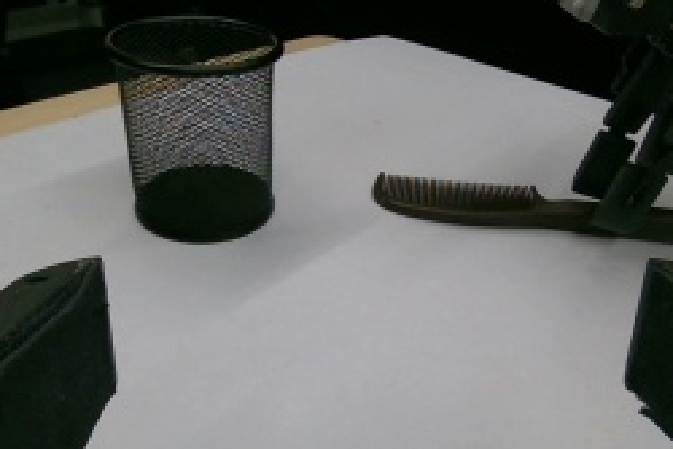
Input: Which way should a virtual pan shift the view, right or left, so that the comb drifts toward the centre?
Output: right
Input: Nudge the comb a little leftward in the picture: are the cup and the comb then closer together or further apart?
Output: closer together
